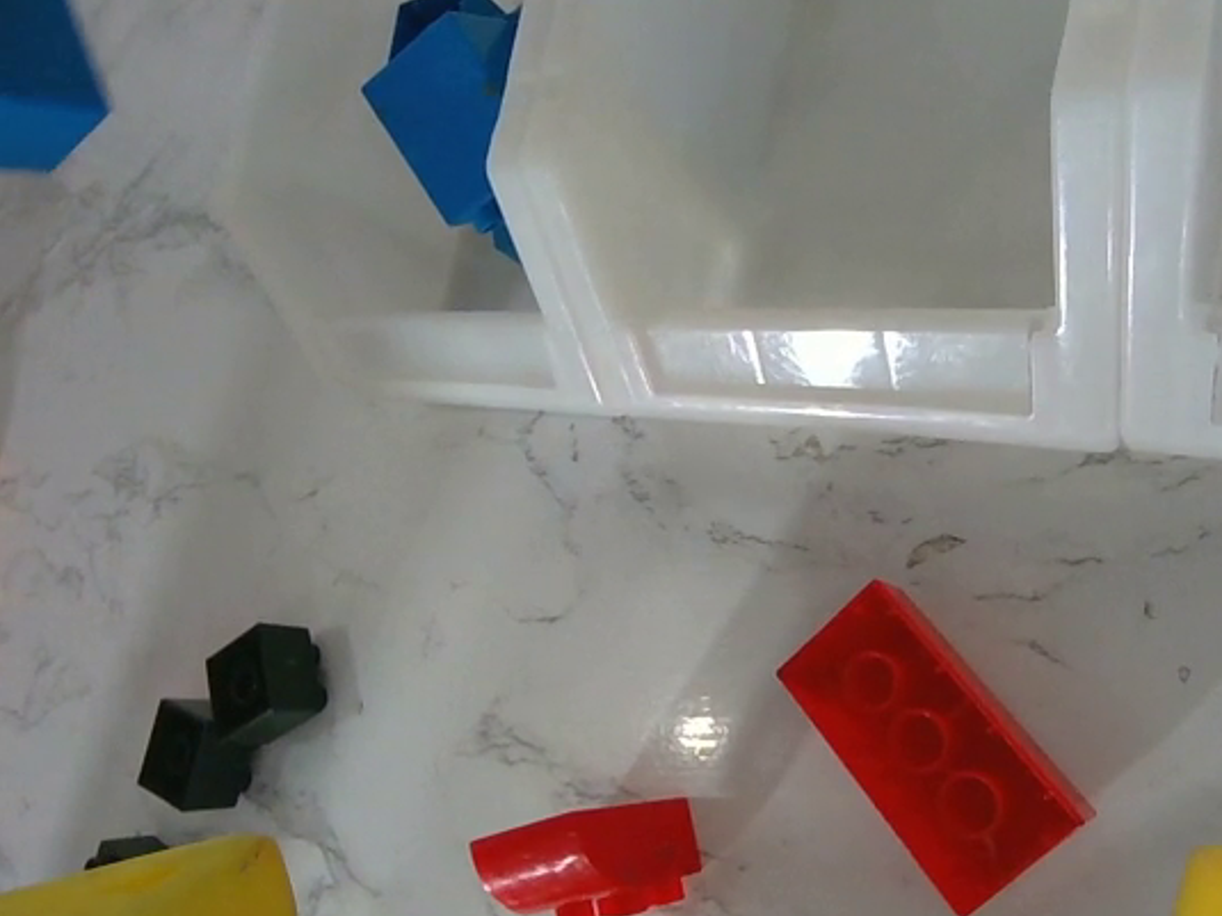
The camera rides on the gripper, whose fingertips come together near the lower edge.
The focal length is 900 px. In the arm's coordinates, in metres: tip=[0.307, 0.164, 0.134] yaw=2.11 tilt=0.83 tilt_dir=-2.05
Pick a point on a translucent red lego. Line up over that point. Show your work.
Translucent red lego: pixel (944, 761)
Going straight down, the gripper lands at: (987, 832)
Gap right in the picture ≈ -0.008 m
Gap up in the picture ≈ 0.013 m
Picture right, in the arm's axes = (cos(yaw), sin(yaw)) = (cos(2.11), sin(2.11)) = (-0.513, 0.858)
Picture up, in the arm's axes = (-sin(yaw), cos(yaw)) = (-0.858, -0.513)
Move = gap right · picture right + gap up · picture up = -0.008 · (-0.513, 0.858) + 0.013 · (-0.858, -0.513) = (-0.007, -0.014) m
Target = tip + move = (0.307, 0.164) + (-0.007, -0.014) = (0.300, 0.150) m
Distance to move = √((-0.007)² + (-0.014)²) = 0.016 m
Lined up before the move (within 0.02 m)? 0.016 < 0.02, so yes
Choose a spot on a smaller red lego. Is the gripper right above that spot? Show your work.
Smaller red lego: pixel (620, 860)
Going straight down, the gripper lands at: (987, 832)
Gap right in the picture ≈ -0.079 m
Gap up in the picture ≈ -0.009 m
Picture right, in the arm's axes = (cos(yaw), sin(yaw)) = (cos(2.11), sin(2.11)) = (-0.513, 0.858)
Picture up, in the arm's axes = (-sin(yaw), cos(yaw)) = (-0.858, -0.513)
Move = gap right · picture right + gap up · picture up = -0.079 · (-0.513, 0.858) + (-0.009) · (-0.858, -0.513) = (0.048, -0.063) m
Target = tip + move = (0.307, 0.164) + (0.048, -0.063) = (0.355, 0.101) m
Distance to move = √(0.048² + (-0.063)²) = 0.079 m
Lined up (within 0.02 m)? 0.079 ≥ 0.02, so no
